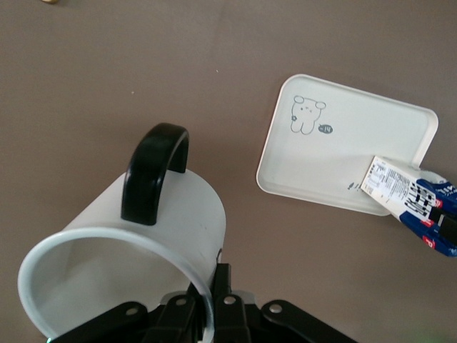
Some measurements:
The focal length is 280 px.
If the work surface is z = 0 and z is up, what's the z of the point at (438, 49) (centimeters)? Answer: Roughly 0.0 centimetres.
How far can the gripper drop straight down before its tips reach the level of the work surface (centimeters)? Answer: Roughly 35.5 centimetres.
